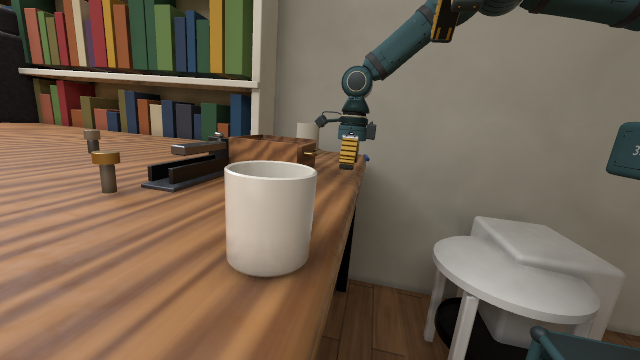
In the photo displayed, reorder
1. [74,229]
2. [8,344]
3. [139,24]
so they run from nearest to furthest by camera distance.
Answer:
[8,344]
[74,229]
[139,24]

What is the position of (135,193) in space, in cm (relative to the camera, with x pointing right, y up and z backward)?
(-31.4, -2.3, -43.7)

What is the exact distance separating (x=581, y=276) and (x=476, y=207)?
1.678ft

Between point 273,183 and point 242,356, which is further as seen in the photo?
point 273,183

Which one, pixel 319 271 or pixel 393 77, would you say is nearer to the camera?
pixel 319 271

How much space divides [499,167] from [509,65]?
45.3 cm

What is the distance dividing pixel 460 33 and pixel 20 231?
4.816 ft

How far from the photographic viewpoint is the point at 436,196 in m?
1.31

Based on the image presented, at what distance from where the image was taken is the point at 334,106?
132.2cm

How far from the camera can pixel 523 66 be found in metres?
1.12

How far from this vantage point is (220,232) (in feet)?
1.05

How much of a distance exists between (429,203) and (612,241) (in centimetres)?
81.2

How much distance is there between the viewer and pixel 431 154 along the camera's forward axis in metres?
1.27

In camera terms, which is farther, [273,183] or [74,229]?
[74,229]

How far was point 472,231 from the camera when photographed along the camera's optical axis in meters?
1.19

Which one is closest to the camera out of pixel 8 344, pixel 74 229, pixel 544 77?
pixel 8 344

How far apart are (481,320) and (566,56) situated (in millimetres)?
1142

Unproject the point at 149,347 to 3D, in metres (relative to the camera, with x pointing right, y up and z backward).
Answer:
(-0.106, -0.104, -0.160)

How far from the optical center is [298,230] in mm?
238

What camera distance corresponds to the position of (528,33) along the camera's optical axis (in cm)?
109.2

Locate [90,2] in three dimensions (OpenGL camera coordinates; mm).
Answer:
(-1115, 862, -1248)

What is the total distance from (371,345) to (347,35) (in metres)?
1.40

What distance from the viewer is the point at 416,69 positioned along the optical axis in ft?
3.97
